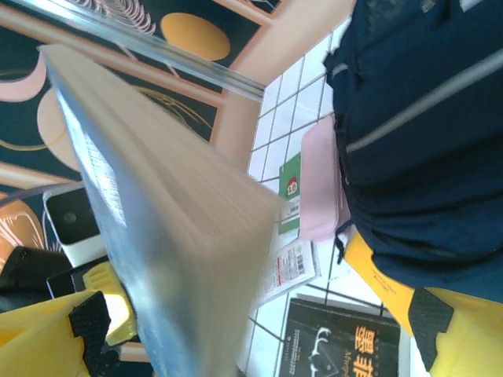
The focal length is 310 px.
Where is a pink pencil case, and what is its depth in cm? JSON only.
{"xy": [321, 188], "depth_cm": 47.6}
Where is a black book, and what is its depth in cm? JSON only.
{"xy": [338, 345], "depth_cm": 38.2}
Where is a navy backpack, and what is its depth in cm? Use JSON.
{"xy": [424, 118], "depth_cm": 26.5}
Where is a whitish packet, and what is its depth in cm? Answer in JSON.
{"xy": [292, 267], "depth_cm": 52.6}
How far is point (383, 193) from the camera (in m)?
0.298
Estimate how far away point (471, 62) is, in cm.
23.7
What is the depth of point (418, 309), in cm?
8.8
